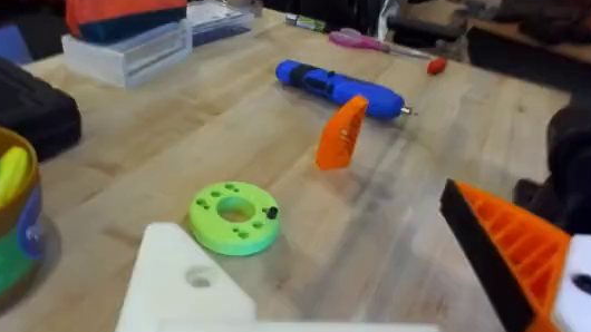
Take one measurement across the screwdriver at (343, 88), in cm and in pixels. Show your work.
True size: about 4.6 cm
Opposite edges: (337, 105), (348, 76)
Apparent size = sqrt((348 - 337)^2 + (105 - 76)^2) = 31 px
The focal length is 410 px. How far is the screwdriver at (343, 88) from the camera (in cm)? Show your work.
Distance = focal length * true size / apparent size = 410 * 4.6 / 31 = 60.8 cm
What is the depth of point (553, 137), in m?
0.368
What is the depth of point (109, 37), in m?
0.588
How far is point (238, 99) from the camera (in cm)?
61.1
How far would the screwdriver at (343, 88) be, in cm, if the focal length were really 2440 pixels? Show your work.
Distance = focal length * true size / apparent size = 2440 * 4.6 / 31 = 362.1 cm
